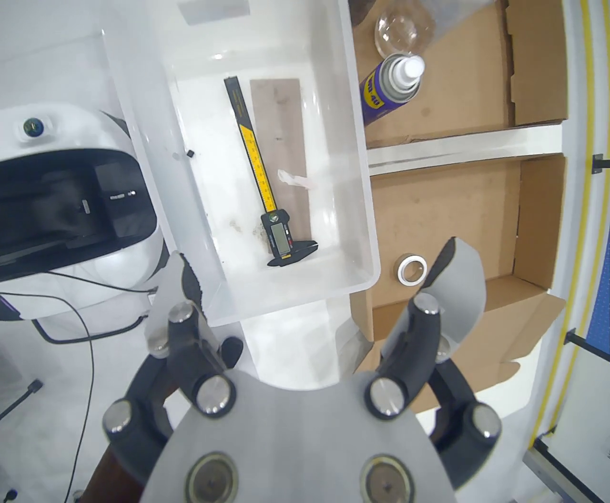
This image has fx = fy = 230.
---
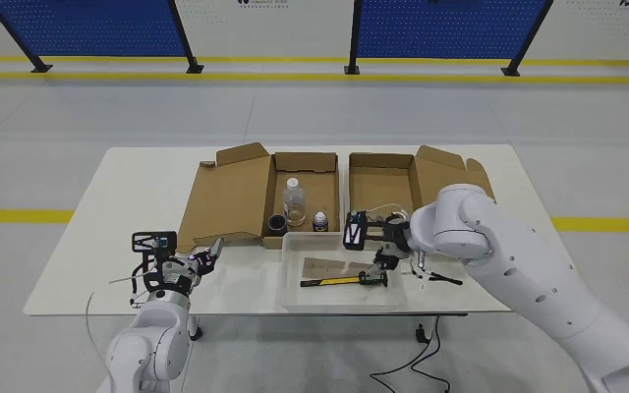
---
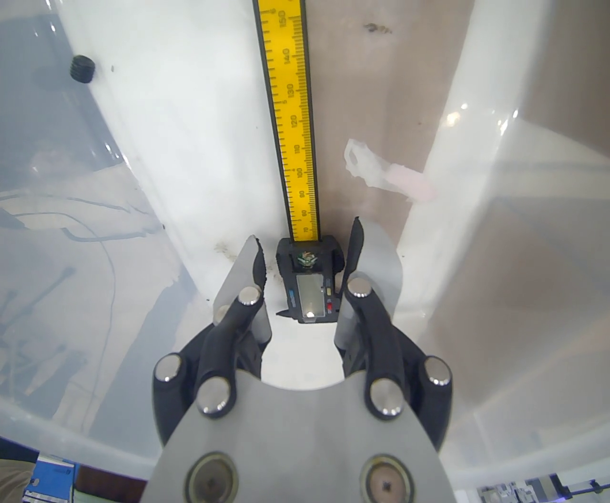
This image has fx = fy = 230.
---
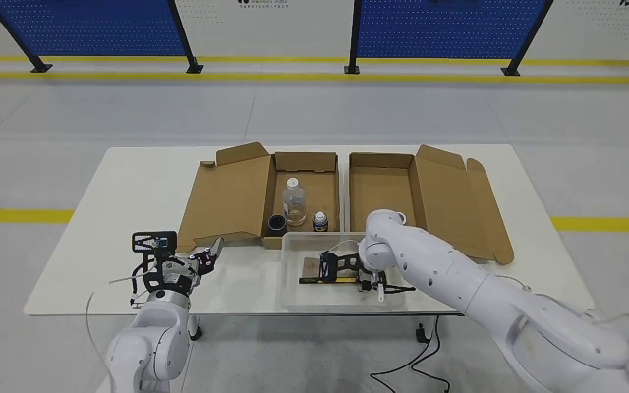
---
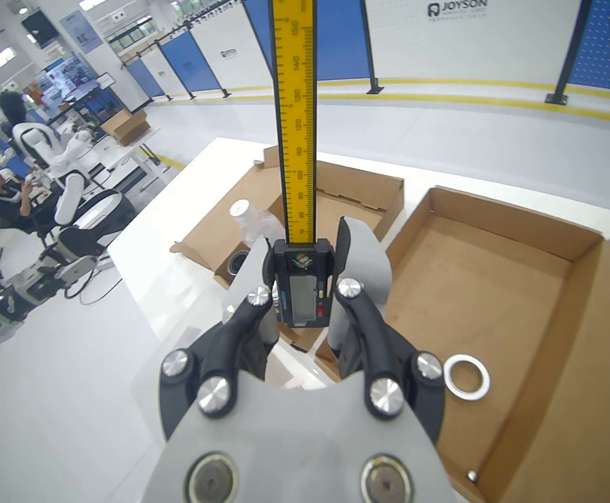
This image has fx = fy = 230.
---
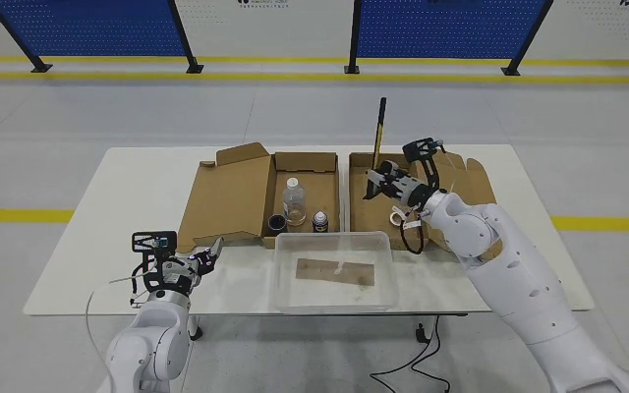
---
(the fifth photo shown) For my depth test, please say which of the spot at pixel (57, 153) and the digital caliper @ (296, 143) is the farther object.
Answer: Looks like the spot at pixel (57, 153).
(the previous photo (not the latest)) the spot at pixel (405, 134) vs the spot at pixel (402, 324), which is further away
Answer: The spot at pixel (405, 134) is the more distant one.
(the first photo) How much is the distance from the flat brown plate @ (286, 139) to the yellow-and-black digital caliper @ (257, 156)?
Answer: approx 4.3 centimeters
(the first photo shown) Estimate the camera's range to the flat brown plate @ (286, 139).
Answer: The depth is 28.4 centimeters.
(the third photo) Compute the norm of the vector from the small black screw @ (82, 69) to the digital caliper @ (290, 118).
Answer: Around 7.8 centimeters, point to point.
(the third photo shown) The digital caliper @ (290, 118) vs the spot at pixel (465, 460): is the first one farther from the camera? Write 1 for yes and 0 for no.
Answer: 0
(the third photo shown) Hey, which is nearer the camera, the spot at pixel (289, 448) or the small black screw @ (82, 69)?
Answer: The spot at pixel (289, 448), by the look of it.
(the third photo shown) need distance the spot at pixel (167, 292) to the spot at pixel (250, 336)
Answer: Close to 8.8 centimeters.
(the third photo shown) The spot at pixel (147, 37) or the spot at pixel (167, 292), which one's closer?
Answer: Pretty sure it's the spot at pixel (147, 37).
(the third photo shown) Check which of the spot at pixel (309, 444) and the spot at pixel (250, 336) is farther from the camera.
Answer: the spot at pixel (250, 336)
